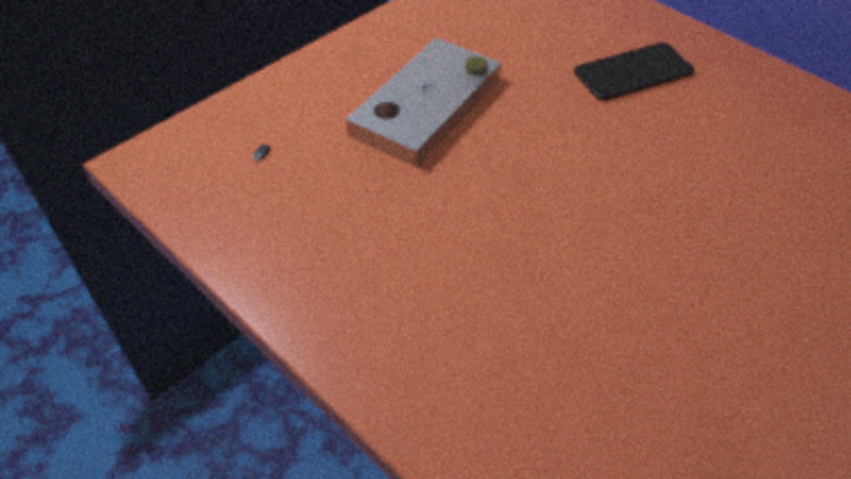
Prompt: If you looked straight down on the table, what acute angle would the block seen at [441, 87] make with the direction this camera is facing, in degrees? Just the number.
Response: 34

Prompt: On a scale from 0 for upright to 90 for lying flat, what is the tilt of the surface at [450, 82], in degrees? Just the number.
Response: 90

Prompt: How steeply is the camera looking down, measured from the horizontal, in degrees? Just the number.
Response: 50

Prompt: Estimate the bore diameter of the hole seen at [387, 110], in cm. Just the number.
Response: 3.0

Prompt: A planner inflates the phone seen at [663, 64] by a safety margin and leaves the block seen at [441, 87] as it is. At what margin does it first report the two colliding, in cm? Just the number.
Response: 9.3

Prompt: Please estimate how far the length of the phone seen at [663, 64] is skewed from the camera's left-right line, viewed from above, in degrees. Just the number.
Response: 23

